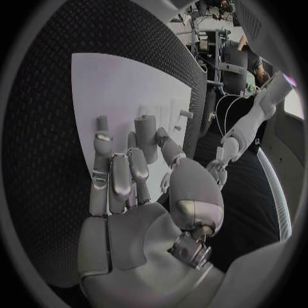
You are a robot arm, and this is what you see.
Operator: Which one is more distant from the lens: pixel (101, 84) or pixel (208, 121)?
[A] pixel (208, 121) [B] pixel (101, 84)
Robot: [A] pixel (208, 121)
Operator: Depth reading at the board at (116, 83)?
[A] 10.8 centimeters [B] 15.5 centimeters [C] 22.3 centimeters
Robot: [A] 10.8 centimeters
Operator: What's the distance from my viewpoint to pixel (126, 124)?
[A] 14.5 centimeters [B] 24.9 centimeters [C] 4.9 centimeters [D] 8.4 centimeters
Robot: [A] 14.5 centimeters
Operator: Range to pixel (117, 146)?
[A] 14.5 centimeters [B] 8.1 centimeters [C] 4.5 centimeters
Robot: [A] 14.5 centimeters
